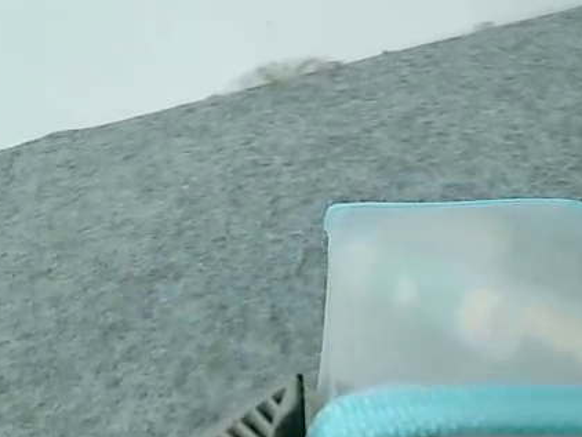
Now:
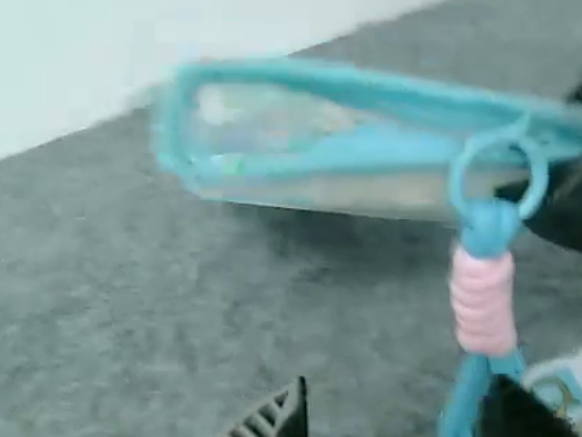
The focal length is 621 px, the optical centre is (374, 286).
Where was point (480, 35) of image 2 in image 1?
out of view
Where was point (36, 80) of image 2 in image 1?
[161, 48]
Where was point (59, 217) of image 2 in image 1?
[167, 183]
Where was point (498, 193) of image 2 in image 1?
moved
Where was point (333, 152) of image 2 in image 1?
moved
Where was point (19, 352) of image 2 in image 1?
[114, 310]
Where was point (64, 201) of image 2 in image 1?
[172, 169]
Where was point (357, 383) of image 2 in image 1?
hidden
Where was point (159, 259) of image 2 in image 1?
[259, 237]
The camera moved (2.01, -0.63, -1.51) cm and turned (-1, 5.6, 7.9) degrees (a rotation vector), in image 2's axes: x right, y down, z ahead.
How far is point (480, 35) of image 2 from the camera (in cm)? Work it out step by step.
Match in image 1: out of view, so can't triangulate
Estimated depth ≈ 44.3 cm
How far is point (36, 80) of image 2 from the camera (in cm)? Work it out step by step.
Match in image 1: (161, 48)
Lens distortion: small
Without the rotation = (161, 48) rotated by (1, -5.6, -7.9) degrees = (55, 63)
Shift in x = 55 - 36 = 19 px
Pixels from centre = 55 - 374 = -319 px
Depth = (focal length × move right - pixels from centre × move ahead) / shift = (621 × 2.01 - (-319) × (-1.51)) / 19 = (1248.21 - 481.69) / 19 = 766.52 / 19 = 40.3 cm
